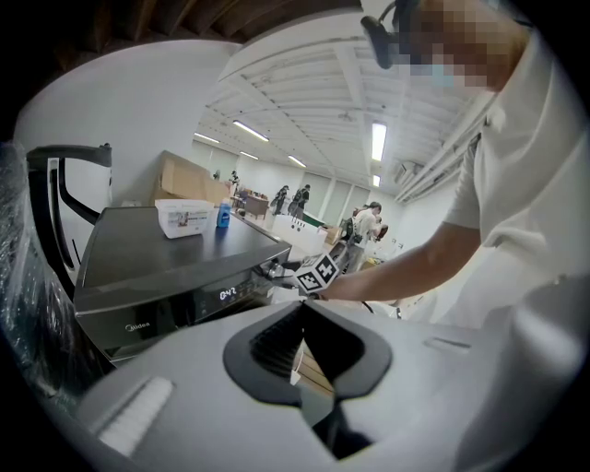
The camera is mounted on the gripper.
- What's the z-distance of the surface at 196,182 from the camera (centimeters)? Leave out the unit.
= 82.5
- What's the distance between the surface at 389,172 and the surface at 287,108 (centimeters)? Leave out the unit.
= 312.5
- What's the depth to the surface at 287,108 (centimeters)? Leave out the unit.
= 211.4
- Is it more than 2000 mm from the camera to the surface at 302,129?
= Yes
